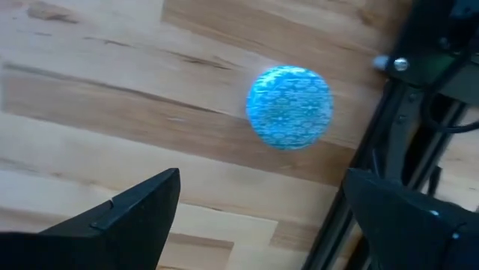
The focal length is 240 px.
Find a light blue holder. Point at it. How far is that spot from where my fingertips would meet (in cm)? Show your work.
Where the fingertips would meet: pixel (266, 177), depth ≈ 10.9 cm
Light blue holder: pixel (290, 97), depth ≈ 17.2 cm
Forward = object depth − fingertip depth = 17.2 − 10.9 = 6.3 cm
Right of the fingertips ≈ 2.3 cm
Down from the fingertips ≈ -4.5 cm
Straight-line distance = √(forward² + right² + down²) = √(6.3² + 2.3² + (-4.5)²) = 8.1 cm
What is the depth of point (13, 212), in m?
0.218
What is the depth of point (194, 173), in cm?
22.9
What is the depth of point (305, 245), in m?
0.276
